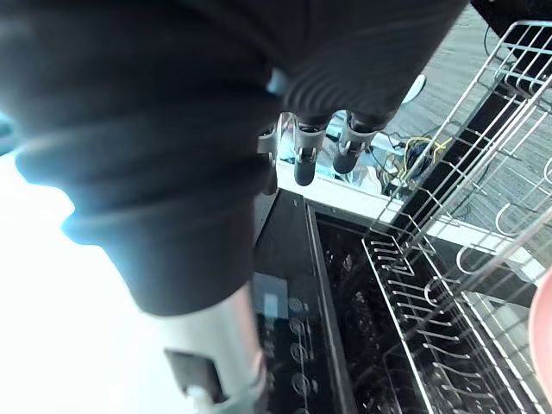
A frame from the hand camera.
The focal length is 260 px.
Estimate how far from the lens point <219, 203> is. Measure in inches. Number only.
2.4
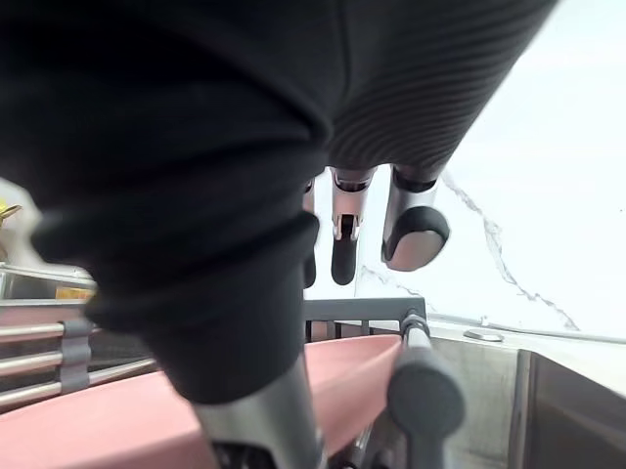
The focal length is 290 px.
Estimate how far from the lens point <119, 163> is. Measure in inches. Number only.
1.7
